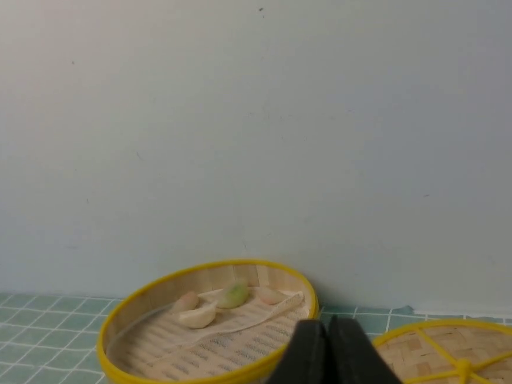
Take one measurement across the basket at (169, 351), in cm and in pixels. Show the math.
Physical size ≈ 23.6 cm
Edge pixels: (105, 373), (316, 315)
Size in pixels = √((316 - 105)² + (373 - 315)²) = 219 px
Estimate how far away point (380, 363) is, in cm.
9.3
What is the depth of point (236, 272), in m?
0.755
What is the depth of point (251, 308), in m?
0.717
